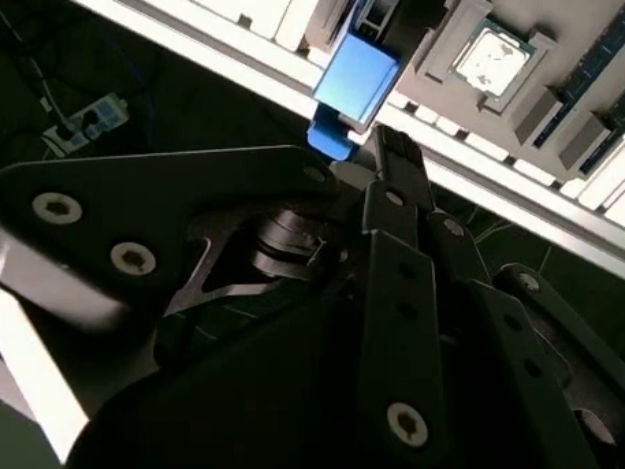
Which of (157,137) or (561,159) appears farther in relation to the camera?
(157,137)

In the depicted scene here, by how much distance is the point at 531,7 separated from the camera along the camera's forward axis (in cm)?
29.7

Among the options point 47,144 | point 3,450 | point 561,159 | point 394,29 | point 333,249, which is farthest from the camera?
point 3,450

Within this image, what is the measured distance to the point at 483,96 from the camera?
1.084 feet

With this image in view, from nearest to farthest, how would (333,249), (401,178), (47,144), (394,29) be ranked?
(333,249) → (401,178) → (394,29) → (47,144)

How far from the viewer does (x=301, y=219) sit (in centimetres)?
11.3

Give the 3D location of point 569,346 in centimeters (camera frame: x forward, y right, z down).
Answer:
(10.8, 5.2, 2.3)

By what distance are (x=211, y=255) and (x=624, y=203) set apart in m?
0.363

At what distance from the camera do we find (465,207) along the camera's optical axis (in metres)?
1.367

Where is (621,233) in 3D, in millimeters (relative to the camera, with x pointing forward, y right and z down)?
(389, 230, -1)

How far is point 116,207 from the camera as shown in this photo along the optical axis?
0.082 meters

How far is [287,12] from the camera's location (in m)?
0.325

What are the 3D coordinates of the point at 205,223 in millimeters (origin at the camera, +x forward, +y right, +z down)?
(96, -19, -2)

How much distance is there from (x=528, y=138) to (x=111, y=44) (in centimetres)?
112.0

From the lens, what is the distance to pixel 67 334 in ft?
0.248

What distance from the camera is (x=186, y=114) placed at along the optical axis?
1.278 meters

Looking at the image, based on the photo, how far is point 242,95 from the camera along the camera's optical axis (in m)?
1.236

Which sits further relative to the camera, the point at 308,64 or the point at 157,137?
the point at 157,137

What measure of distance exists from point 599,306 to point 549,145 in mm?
1383

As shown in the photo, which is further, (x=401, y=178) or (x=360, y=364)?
(x=401, y=178)

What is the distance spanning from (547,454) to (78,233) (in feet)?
0.225

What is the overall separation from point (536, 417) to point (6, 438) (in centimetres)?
177.2

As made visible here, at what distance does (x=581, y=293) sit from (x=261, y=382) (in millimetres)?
1628
